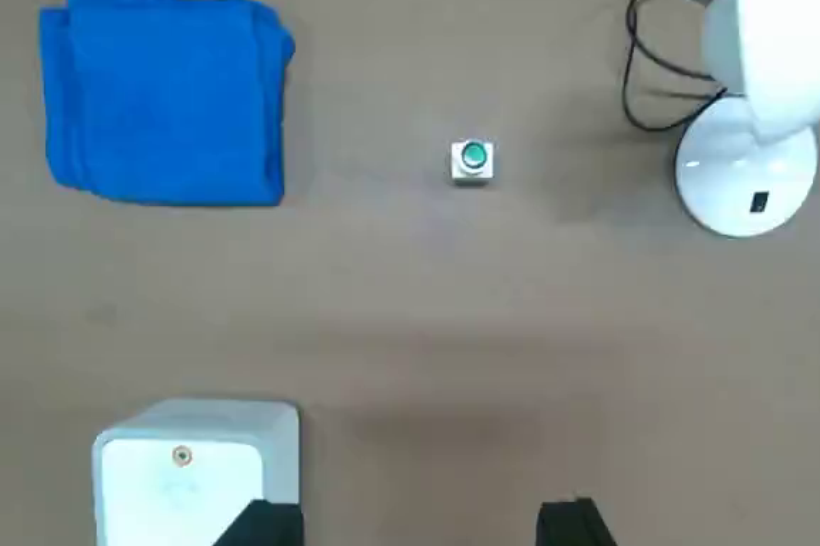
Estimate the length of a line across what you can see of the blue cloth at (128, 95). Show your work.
Physical size ≈ 20.6 cm
Endpoints: (44, 91), (281, 104)
Apparent size = sqrt((281 - 44)^2 + (104 - 91)^2) = 237 px
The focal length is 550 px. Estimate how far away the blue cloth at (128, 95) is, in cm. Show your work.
Distance from the camera = focal length * physical size / apparent size = 550 * 20.6 / 237 = 47.8 cm
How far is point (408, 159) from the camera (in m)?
0.54
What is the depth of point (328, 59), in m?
0.52
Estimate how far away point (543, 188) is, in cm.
54.6
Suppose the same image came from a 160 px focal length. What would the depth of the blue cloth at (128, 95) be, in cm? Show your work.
Distance from the camera = focal length * physical size / apparent size = 160 * 20.6 / 237 = 13.9 cm
